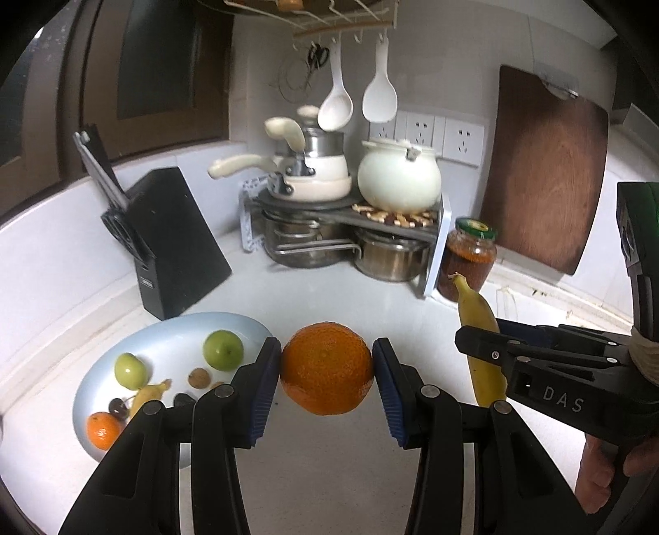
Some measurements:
The distance from the white counter at (321,473) to the pale blue plate at (243,325) is 220 mm.
The actual distance between the pot rack at (435,247) and the black knife block at (181,243) is close to 391 mm.
For the white counter at (321,473) versus the pot rack at (435,247), closer to the camera is the white counter.
Of the spot at pixel (262,154) and the pale blue plate at (243,325), the more distant from the viewpoint is the spot at pixel (262,154).
The spot at pixel (397,326) lies at roughly 379 mm from the camera.
